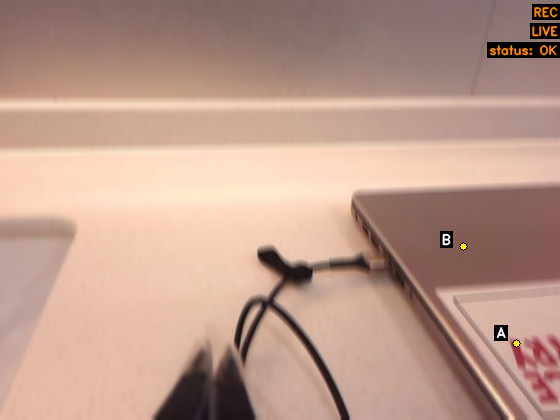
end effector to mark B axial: 7.3 in.
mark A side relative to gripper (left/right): Right.
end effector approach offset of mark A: 3.8 in.
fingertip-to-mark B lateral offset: Right: 5.9 in.
